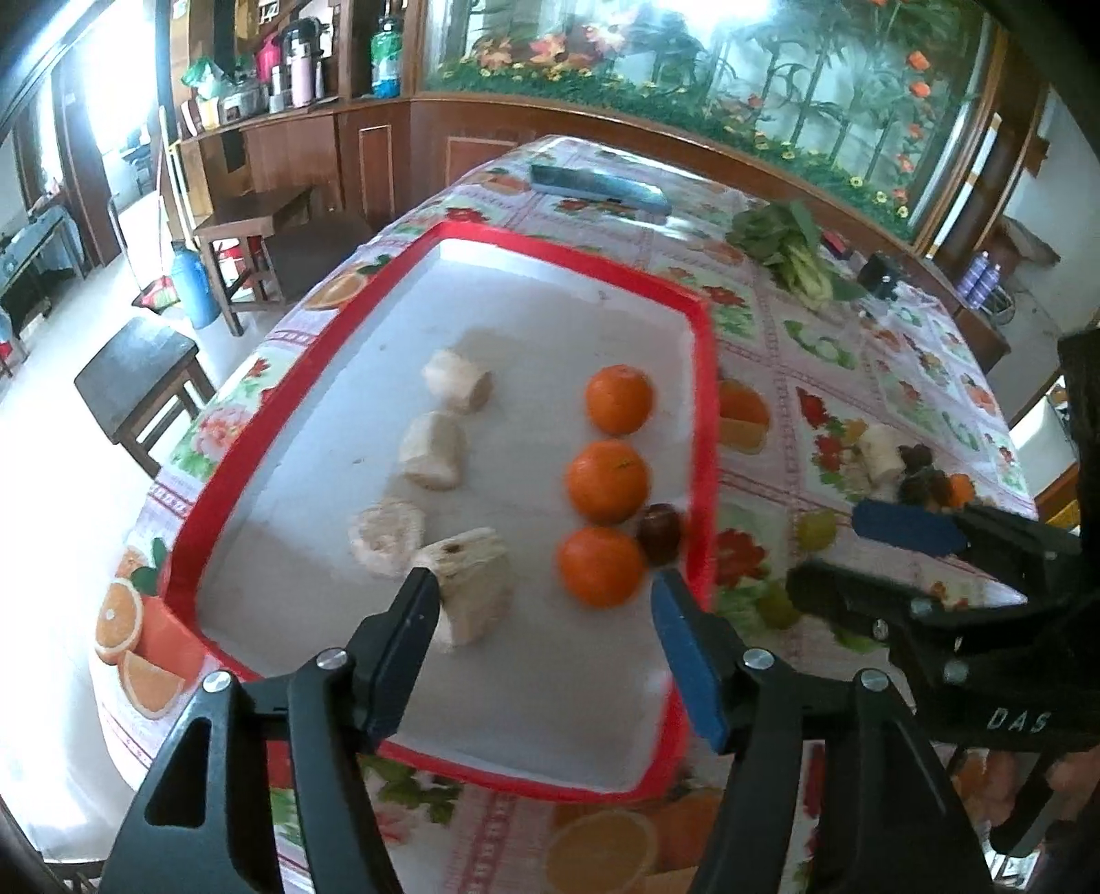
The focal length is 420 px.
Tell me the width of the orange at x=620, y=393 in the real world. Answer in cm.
3.3 cm.
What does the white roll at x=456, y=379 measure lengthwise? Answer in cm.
3.4 cm.
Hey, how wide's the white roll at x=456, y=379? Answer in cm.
2.3 cm.
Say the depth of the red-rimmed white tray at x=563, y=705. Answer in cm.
13.9 cm.
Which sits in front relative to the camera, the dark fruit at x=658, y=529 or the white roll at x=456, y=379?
The dark fruit.
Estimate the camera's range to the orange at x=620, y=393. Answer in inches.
7.6 in.
